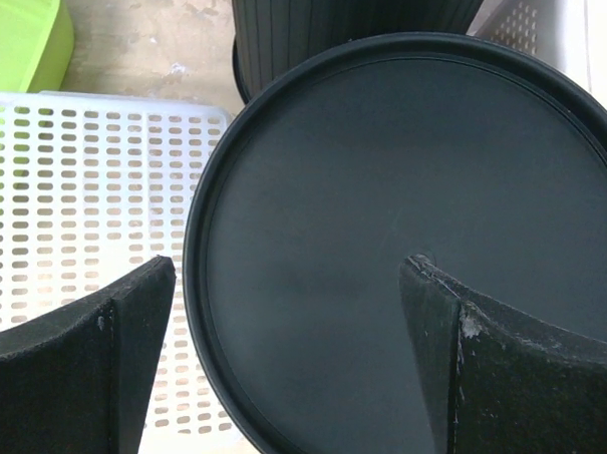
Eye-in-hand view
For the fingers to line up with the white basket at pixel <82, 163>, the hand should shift 15.6 centimetres to the left.
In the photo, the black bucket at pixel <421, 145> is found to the right of the gripper.
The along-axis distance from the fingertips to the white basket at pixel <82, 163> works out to 15.8 centimetres.
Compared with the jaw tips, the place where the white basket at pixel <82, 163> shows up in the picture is higher.
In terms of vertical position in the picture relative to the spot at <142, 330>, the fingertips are further up.
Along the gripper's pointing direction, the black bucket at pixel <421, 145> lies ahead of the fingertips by 8.9 centimetres.
